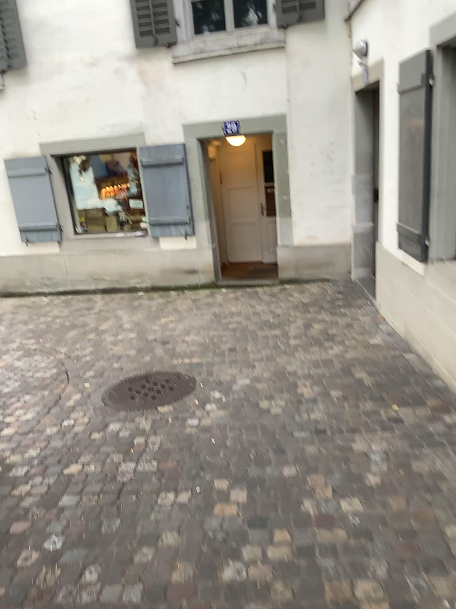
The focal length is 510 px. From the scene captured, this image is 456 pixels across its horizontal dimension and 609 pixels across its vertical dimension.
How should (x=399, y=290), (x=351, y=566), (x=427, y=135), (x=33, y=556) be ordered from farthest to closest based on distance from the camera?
(x=399, y=290)
(x=427, y=135)
(x=33, y=556)
(x=351, y=566)

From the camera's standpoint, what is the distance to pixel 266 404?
3.40 meters

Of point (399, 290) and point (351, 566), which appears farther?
point (399, 290)

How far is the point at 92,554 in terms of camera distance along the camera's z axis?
2176 millimetres

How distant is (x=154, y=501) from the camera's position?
249 cm

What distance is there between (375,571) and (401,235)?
9.25 feet

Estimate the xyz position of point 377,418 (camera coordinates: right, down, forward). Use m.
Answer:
(0.90, 0.72, 3.03)

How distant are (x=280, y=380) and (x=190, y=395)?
0.68 metres

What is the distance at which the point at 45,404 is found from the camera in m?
3.86

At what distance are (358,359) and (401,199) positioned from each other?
1323mm

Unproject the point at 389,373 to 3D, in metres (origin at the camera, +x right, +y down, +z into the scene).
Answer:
(1.17, 0.54, 3.64)

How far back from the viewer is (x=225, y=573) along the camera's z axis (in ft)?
6.51

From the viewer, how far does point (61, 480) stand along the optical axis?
2.79 m

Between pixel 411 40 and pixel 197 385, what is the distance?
9.93 feet

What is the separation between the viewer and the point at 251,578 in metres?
1.94

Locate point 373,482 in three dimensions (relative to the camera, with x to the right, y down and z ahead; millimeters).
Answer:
(698, 884, 2418)

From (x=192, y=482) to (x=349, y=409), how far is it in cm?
115

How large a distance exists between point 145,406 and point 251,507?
1434 millimetres

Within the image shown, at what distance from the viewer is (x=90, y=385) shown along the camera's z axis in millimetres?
4129

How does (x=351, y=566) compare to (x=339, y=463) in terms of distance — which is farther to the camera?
(x=339, y=463)

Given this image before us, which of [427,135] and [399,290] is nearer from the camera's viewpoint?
[427,135]

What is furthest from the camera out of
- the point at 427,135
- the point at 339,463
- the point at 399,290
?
the point at 399,290

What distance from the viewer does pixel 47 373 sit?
4523mm
